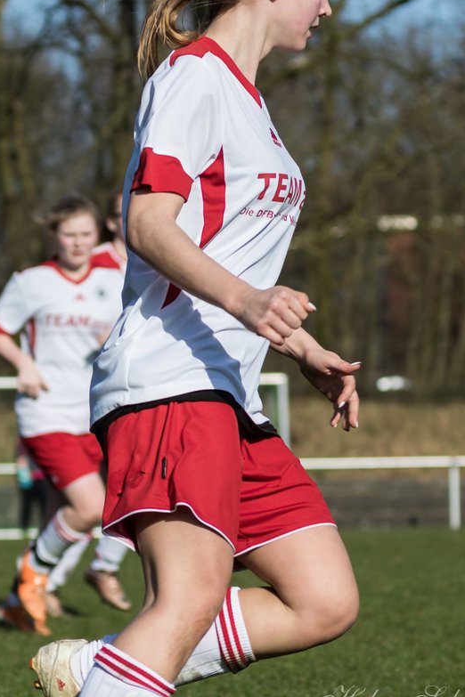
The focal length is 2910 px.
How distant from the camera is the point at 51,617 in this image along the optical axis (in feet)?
54.9

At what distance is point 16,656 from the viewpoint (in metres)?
13.3

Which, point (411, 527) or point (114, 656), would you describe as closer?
point (114, 656)

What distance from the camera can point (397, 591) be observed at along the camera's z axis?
60.5ft

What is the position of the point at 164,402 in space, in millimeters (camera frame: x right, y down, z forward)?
(-141, 112, 6006)

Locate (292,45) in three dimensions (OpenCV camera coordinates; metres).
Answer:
(0.14, -0.69, 6.66)

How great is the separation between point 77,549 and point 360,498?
17.7 metres

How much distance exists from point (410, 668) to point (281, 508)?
5.92 m

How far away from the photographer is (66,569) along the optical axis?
1701 centimetres

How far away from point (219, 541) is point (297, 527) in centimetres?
62

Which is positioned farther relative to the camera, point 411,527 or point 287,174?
point 411,527

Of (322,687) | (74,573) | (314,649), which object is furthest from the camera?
(74,573)

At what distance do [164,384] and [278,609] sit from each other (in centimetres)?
82

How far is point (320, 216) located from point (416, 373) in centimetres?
2879

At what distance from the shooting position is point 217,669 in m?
6.64

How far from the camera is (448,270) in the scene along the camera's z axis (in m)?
68.2

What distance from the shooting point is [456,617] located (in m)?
15.8

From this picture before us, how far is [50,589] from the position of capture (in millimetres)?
16574

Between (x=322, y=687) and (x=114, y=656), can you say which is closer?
(x=114, y=656)

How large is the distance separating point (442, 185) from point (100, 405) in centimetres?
4580

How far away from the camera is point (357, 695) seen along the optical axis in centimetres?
1105

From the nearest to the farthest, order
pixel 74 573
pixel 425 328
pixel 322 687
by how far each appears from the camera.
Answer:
1. pixel 322 687
2. pixel 74 573
3. pixel 425 328

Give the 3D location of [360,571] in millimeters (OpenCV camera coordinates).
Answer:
(938, 1634, 21307)
